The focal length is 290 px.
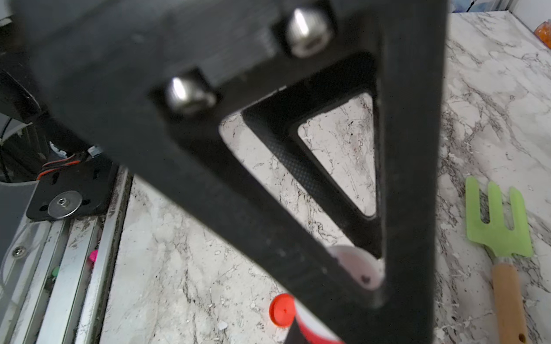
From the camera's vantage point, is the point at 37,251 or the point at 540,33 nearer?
the point at 37,251

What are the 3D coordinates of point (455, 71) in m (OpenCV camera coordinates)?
(0.306, -0.160, 0.442)

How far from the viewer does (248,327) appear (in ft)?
0.899

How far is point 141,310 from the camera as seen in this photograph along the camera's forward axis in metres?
0.296

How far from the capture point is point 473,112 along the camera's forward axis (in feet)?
1.268

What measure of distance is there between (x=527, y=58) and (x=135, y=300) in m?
0.670

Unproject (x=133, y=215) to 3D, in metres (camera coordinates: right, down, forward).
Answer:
(-0.148, 0.043, 0.353)

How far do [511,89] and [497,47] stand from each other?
11.6 centimetres

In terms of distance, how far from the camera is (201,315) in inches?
11.26

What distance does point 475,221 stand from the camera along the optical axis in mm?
294

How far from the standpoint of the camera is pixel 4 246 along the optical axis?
0.349m

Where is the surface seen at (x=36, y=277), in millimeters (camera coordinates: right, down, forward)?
(-217, 91, 324)

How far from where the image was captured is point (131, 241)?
337 mm

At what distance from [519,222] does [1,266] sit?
53.1 centimetres

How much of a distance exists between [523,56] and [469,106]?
195 millimetres

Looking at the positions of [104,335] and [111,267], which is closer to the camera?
[104,335]

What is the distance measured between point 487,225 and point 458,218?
3.2 cm

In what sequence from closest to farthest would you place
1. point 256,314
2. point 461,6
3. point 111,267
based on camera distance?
point 256,314, point 111,267, point 461,6

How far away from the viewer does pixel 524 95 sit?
39.7 cm

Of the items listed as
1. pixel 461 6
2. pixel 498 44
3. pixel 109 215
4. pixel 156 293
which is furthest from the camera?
pixel 461 6

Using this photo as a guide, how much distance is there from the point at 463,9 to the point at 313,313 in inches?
30.52

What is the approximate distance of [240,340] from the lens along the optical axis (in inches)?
10.60

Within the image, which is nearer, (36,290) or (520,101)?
(36,290)
